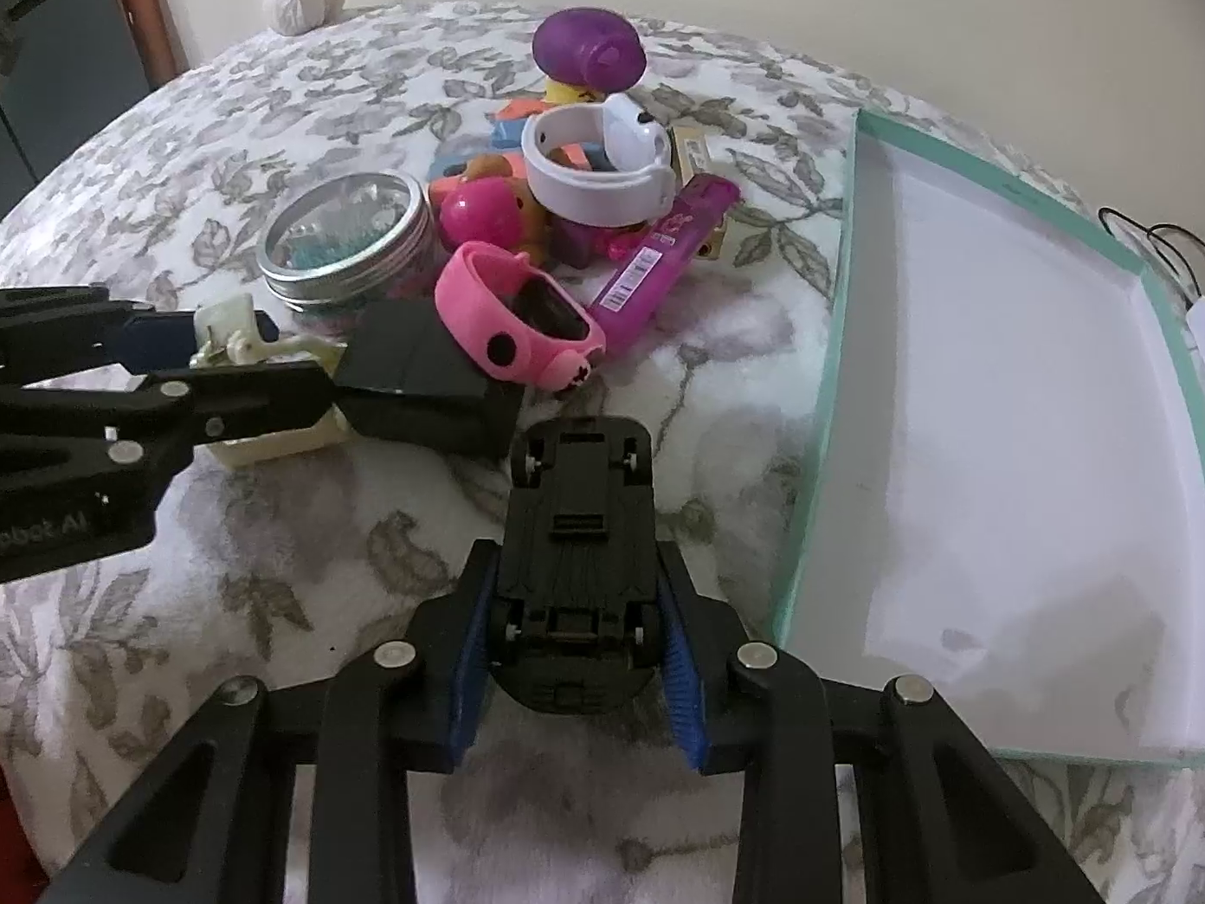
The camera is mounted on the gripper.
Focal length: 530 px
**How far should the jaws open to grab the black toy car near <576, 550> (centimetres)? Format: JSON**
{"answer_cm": 3.3}

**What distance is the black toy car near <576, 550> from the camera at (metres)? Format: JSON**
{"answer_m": 0.110}

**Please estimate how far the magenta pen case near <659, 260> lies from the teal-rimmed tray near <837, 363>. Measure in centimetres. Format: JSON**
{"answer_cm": 7.0}

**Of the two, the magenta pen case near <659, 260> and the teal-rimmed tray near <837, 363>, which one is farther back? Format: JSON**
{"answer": "magenta pen case"}

